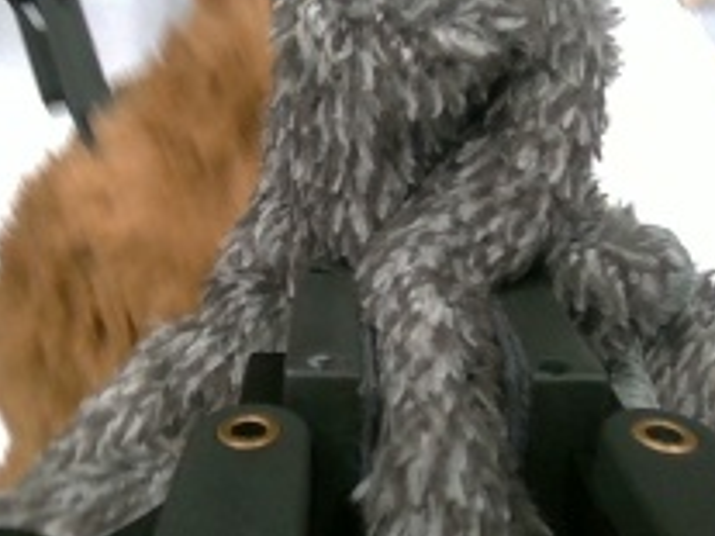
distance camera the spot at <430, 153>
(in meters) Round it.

0.10 m

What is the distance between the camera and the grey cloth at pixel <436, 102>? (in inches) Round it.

4 in

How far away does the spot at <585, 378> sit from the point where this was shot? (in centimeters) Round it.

7 cm

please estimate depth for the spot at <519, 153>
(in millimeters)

91 mm

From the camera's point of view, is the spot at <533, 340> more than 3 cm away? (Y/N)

Y

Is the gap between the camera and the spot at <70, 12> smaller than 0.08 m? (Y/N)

N

